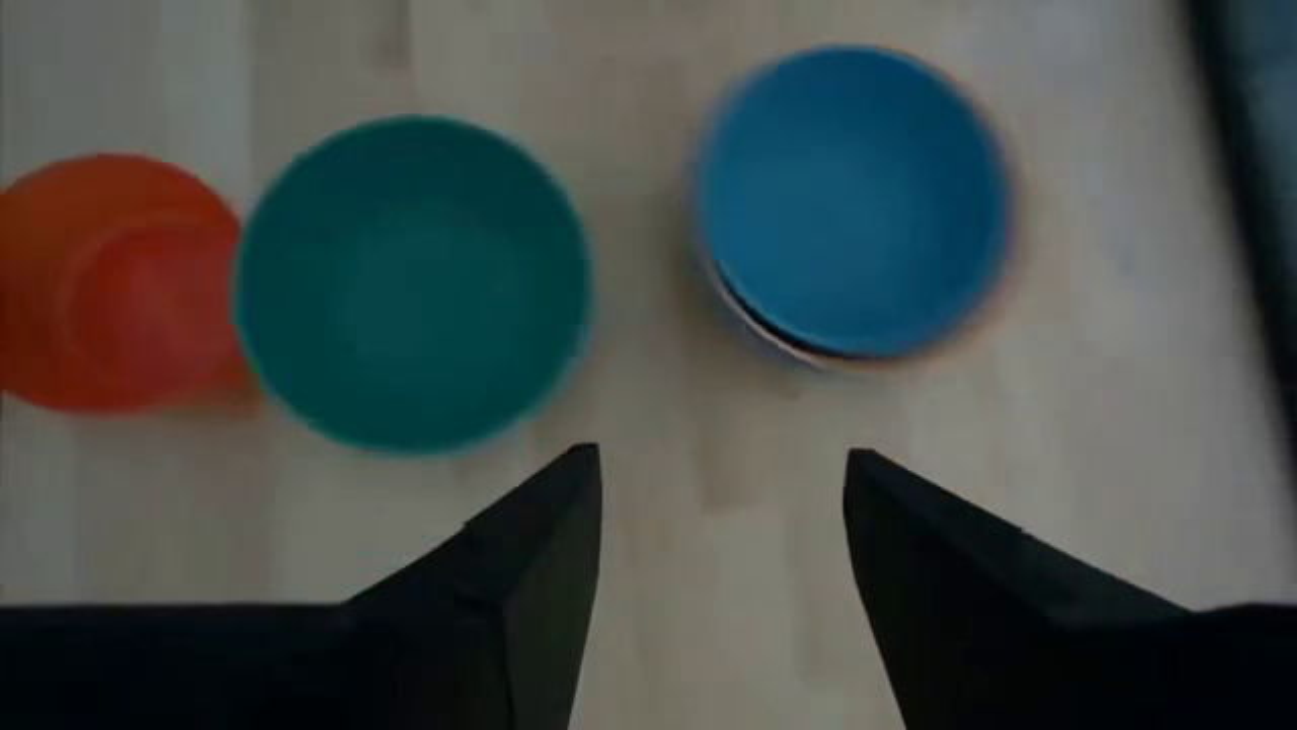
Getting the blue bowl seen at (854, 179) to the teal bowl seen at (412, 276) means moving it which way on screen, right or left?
left
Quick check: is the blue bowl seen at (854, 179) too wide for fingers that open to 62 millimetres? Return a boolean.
True
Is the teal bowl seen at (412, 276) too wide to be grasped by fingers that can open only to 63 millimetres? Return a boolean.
True
